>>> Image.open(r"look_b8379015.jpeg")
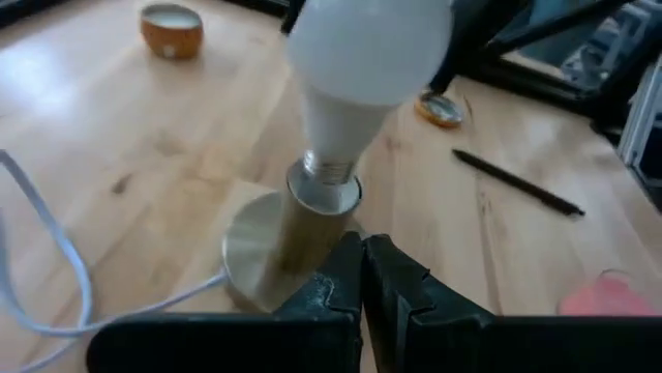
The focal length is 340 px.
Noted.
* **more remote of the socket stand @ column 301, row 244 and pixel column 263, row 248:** pixel column 263, row 248
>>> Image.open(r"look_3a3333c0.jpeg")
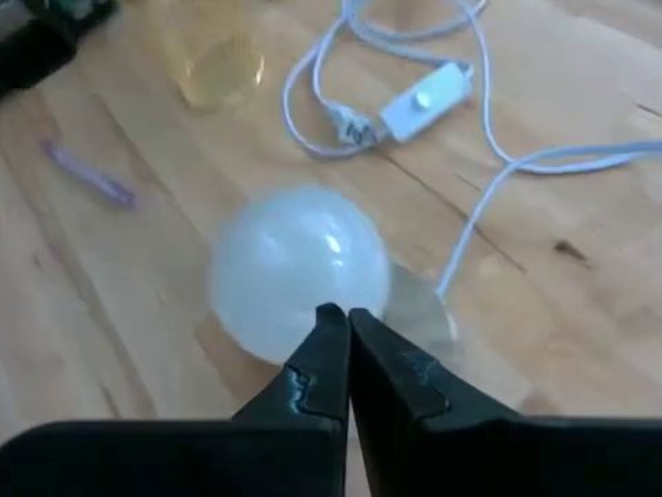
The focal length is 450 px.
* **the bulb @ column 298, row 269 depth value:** 5 inches
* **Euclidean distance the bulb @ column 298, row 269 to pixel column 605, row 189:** 9 inches
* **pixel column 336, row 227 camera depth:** 5 inches
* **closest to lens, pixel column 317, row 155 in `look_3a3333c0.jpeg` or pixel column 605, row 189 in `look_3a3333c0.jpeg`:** pixel column 605, row 189 in `look_3a3333c0.jpeg`
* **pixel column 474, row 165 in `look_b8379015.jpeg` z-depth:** 14 inches
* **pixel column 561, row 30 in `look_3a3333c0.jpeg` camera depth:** 13 inches
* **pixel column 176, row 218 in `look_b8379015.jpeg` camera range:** 9 inches
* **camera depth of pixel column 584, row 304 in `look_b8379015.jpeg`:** 9 inches
